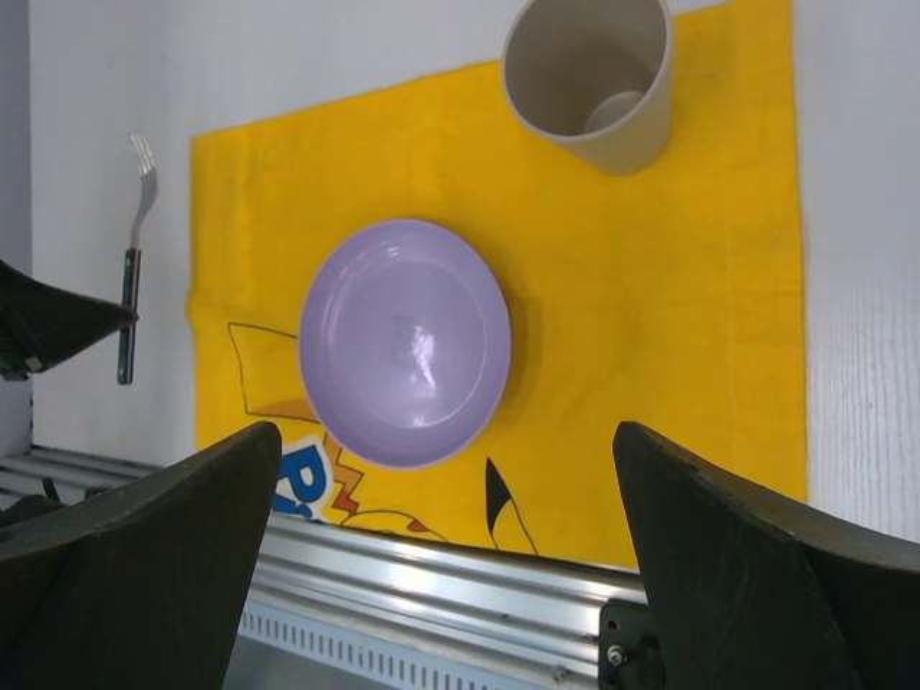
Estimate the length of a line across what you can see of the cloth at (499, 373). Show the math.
Actual size ≈ 38.2 cm
Edges: (485, 64), (507, 549)
Size in pixels = √((507 − 485)² + (549 − 64)²) = 485 px
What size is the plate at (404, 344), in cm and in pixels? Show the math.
Actual size ≈ 19.8 cm
Edges: (405, 220), (405, 467)
Size in pixels = 467 − 220 = 247 px
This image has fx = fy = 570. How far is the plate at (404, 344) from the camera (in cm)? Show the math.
Depth = focal length × actual size / size in pixels = 570 × 19.8 / 247 = 45.7 cm
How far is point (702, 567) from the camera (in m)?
0.097
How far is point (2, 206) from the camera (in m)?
0.756
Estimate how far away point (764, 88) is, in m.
0.357
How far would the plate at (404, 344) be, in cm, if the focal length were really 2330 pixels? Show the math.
Depth = focal length × actual size / size in pixels = 2330 × 19.8 / 247 = 186.8 cm
